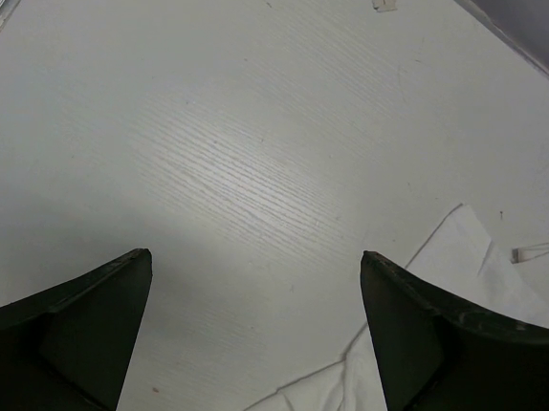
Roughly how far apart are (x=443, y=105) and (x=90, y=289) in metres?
0.405

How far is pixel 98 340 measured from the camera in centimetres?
10.4

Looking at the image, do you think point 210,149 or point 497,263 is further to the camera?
point 497,263

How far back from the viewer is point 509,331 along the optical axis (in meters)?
0.071

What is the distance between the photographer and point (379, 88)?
0.386m

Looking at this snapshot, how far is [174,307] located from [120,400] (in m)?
0.093

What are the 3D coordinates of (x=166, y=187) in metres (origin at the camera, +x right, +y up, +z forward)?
(-0.095, 0.015, 0.330)

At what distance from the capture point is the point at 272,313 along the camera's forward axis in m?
0.355

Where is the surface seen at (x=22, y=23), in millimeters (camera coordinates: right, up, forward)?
(-204, 147, 301)

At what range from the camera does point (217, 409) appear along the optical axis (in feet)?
1.118

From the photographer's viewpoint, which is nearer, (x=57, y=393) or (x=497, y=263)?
(x=57, y=393)

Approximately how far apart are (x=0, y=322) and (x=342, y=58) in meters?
0.366

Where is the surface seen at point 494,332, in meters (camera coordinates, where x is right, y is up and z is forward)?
(0.041, -0.024, 0.069)

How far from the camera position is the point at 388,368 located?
115 millimetres

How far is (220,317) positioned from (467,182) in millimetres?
300

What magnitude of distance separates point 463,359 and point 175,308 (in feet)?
0.972

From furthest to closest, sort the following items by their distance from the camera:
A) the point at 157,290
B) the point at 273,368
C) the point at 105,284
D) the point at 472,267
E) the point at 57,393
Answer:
the point at 472,267
the point at 273,368
the point at 157,290
the point at 105,284
the point at 57,393

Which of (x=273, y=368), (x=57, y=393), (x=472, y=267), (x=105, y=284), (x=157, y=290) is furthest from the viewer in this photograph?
(x=472, y=267)

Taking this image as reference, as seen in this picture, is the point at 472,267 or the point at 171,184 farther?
the point at 472,267

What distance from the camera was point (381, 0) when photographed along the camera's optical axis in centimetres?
38.6

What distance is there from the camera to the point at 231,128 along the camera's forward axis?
1.134 ft

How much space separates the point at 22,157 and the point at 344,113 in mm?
290

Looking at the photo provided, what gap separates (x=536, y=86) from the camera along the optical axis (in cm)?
44.0
